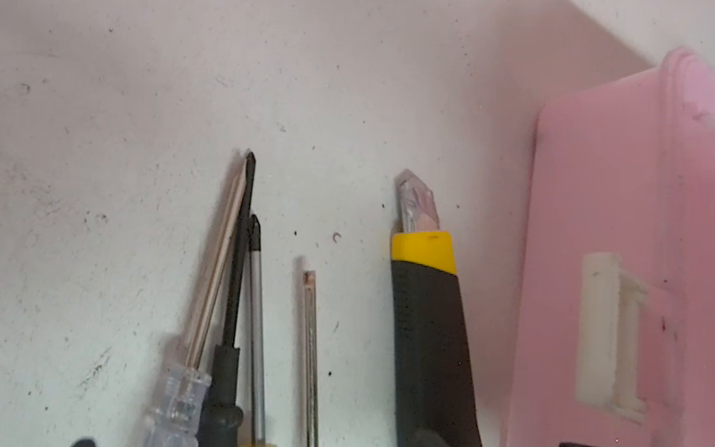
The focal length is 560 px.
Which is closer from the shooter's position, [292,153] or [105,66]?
[105,66]

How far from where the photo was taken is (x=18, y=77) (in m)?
0.16

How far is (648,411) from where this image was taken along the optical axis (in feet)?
0.83

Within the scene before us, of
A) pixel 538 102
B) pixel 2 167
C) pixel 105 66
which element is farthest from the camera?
pixel 538 102

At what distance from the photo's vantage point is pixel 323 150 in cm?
23.5

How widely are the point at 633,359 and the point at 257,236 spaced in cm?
14.9

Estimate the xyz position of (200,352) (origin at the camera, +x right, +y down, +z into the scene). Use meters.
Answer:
(-0.054, 0.041, 0.190)

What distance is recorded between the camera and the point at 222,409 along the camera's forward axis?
188mm

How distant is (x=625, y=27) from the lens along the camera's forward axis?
40.8 cm

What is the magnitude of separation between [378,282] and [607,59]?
237mm

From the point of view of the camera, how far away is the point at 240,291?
0.20 m

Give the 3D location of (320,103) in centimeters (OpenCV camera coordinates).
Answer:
(-1.7, -4.8, 23.5)

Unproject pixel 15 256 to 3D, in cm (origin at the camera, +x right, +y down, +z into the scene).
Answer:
(-10.3, 1.0, 15.6)

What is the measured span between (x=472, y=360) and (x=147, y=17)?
0.20m

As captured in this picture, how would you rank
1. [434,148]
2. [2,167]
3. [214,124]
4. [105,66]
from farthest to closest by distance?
1. [434,148]
2. [214,124]
3. [105,66]
4. [2,167]

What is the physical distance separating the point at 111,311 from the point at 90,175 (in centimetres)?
4.2

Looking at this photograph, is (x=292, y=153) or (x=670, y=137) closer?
(x=292, y=153)

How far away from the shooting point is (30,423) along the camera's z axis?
6.25 inches

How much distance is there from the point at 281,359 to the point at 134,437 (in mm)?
59

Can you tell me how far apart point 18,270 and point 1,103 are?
48 mm

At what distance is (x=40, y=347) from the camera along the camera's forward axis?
16.1 centimetres

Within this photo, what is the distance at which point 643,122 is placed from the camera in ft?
0.95

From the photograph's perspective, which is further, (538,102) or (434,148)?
(538,102)
